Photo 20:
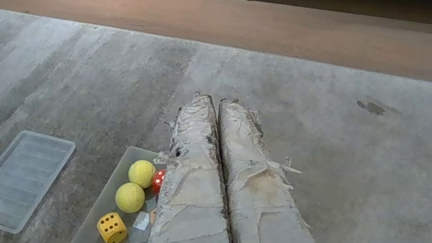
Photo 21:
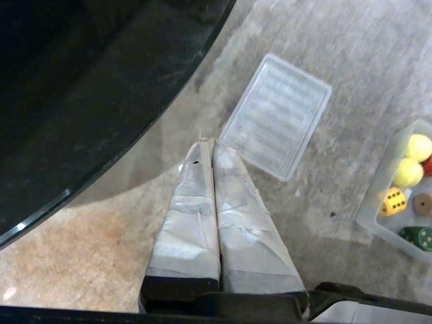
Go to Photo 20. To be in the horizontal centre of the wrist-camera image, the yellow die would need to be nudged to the right.
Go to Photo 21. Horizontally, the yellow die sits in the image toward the right.
